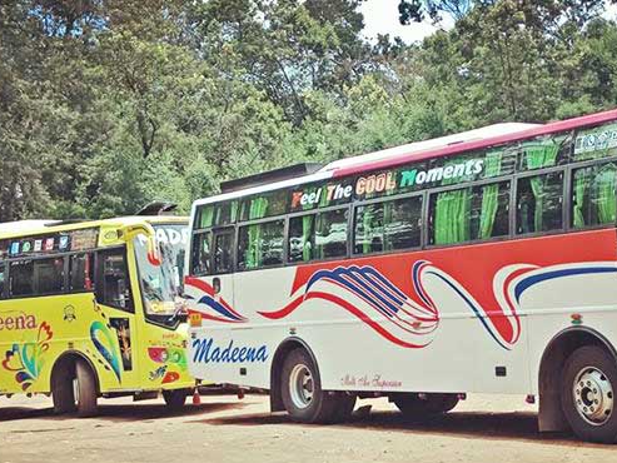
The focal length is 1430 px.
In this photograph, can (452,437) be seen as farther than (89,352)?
No

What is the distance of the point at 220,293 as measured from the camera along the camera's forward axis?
19972 mm

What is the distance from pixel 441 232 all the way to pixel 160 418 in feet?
22.9

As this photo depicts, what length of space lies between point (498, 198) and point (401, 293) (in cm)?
220

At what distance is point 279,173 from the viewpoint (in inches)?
765

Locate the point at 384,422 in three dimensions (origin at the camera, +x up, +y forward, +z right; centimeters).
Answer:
(-243, 1825, 97)

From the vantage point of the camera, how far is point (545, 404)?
46.5ft

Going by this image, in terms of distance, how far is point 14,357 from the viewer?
23481mm

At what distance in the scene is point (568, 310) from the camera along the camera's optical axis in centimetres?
1383

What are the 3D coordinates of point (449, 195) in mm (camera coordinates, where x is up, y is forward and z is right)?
(392, 15741, 1555)

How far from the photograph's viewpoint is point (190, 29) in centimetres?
5948

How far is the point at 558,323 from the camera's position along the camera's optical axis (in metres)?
14.0

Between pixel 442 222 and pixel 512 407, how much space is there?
14.6 feet

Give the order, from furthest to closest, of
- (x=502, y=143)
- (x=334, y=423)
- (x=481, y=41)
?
(x=481, y=41)
(x=334, y=423)
(x=502, y=143)

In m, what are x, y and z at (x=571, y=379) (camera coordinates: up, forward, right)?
(-1.44, 13.90, 2.56)

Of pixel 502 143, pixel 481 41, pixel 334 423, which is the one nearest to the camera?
pixel 502 143

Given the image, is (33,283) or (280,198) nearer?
(280,198)

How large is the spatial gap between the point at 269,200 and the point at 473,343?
466 centimetres

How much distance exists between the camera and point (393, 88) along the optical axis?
7204 cm

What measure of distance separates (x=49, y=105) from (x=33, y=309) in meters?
20.1

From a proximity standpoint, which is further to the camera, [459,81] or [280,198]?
[459,81]

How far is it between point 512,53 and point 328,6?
3306 centimetres

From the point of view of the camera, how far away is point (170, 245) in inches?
862
